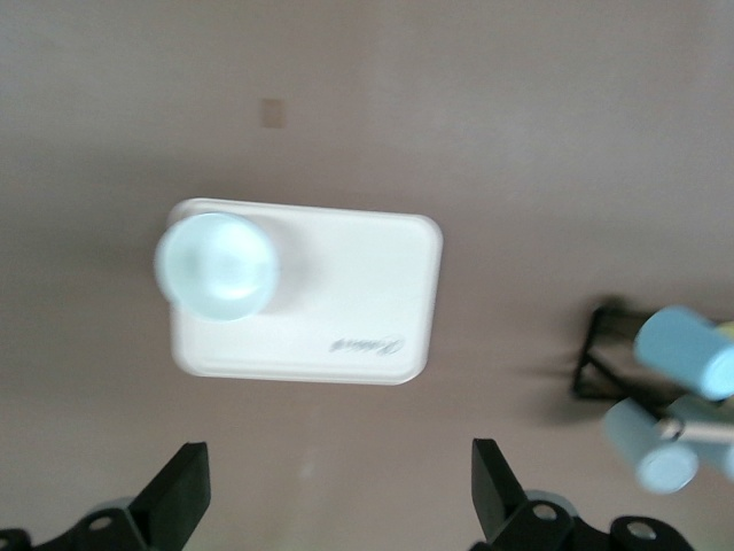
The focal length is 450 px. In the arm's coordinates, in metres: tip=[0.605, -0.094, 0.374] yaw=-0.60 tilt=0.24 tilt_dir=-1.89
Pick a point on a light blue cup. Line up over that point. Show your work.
Light blue cup: at (218, 269)
Where the gripper would land: (339, 231)
Error right in the image ≈ -0.139 m
Error up in the image ≈ -0.034 m
Image right, in the arm's axes = (cos(yaw), sin(yaw)) = (cos(-0.60), sin(-0.60)) = (0.825, -0.565)
Image up, in the arm's axes = (-sin(yaw), cos(yaw)) = (0.565, 0.825)
Move = error right × image right + error up × image up = -0.139 × (0.825, -0.565) + (-0.034) × (0.565, 0.825) = (-0.134, 0.050) m
Target = tip + move = (0.605, -0.094) + (-0.134, 0.050) = (0.471, -0.044) m
Length of the move = √((-0.134)² + 0.050²) = 0.143 m
Already lined up (within 0.02 m)? 0.143 ≥ 0.02, so no
